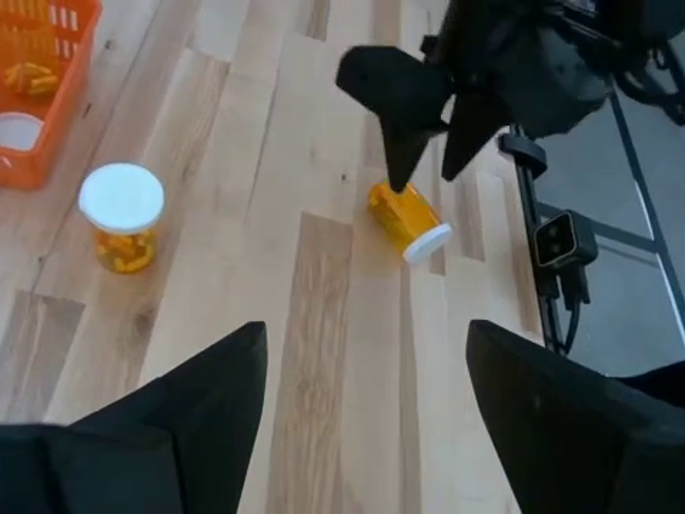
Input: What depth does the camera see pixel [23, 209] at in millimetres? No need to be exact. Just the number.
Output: 301
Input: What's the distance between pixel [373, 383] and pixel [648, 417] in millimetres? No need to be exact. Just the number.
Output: 283
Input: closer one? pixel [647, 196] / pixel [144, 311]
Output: pixel [144, 311]
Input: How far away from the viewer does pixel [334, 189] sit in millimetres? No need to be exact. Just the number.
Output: 407
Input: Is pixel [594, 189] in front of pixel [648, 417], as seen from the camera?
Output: no
